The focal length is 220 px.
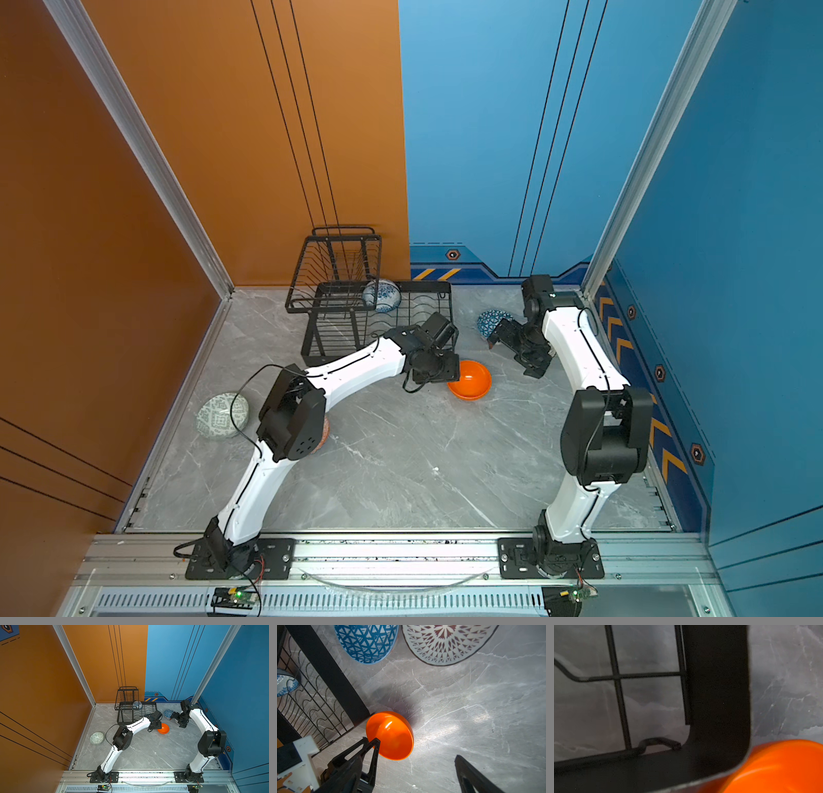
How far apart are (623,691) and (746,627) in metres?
0.080

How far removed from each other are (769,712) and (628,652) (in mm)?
106

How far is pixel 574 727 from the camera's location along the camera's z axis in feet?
0.379

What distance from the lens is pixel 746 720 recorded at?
0.068 metres

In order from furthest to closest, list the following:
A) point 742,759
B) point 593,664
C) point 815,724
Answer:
point 815,724
point 593,664
point 742,759

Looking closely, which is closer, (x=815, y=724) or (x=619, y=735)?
(x=619, y=735)

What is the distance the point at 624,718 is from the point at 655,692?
0.077ft

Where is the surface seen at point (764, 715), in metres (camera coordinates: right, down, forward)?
(0.056, 0.006, 0.165)

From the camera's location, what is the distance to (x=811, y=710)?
183 millimetres

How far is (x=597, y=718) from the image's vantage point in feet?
0.394

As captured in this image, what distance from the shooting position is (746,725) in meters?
0.067

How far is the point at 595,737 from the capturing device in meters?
0.119

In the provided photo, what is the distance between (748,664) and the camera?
67 mm

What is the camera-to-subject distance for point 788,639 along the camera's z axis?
0.174m

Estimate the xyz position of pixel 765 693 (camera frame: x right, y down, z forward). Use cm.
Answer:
(5.6, -1.0, 16.6)

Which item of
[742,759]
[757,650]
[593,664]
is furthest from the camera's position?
[757,650]

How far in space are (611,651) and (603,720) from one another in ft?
0.118

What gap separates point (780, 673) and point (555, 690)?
14.9 cm

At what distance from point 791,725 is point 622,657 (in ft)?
0.438

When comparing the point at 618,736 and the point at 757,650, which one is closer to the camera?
the point at 618,736

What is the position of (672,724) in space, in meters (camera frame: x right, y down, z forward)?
(-0.011, 0.010, 0.137)

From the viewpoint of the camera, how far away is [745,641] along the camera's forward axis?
6.8 centimetres
